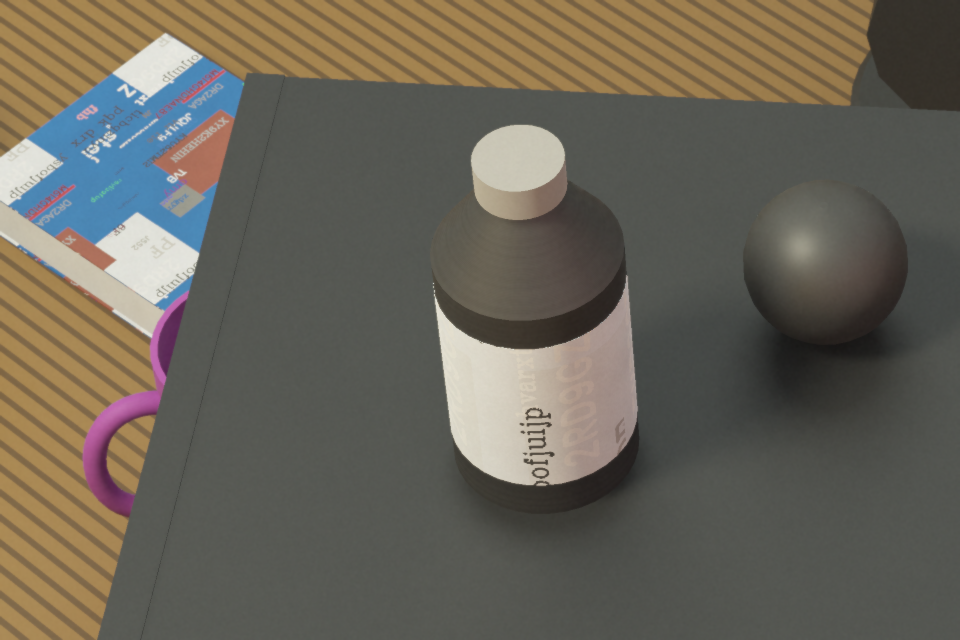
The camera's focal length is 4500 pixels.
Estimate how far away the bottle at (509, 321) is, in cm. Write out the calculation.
True size ≈ 6.3 cm
Edges: (439, 329), (629, 308)
Apparent size = √((629 − 439)² + (329 − 308)²) = 191 px
Depth = focal length × true size / apparent size = 4500 × 6.3 / 191 = 148.4 cm
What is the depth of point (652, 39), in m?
2.097
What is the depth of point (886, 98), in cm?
201.0
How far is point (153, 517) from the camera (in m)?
1.530
